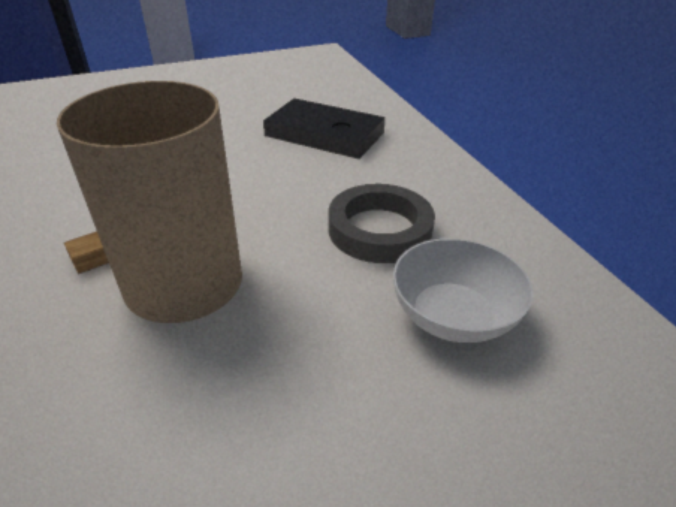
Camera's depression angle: 39 deg
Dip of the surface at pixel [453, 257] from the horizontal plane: 61 deg
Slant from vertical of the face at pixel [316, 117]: 90 deg
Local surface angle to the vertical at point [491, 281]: 39 deg
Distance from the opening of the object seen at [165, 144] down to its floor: 6.6 in
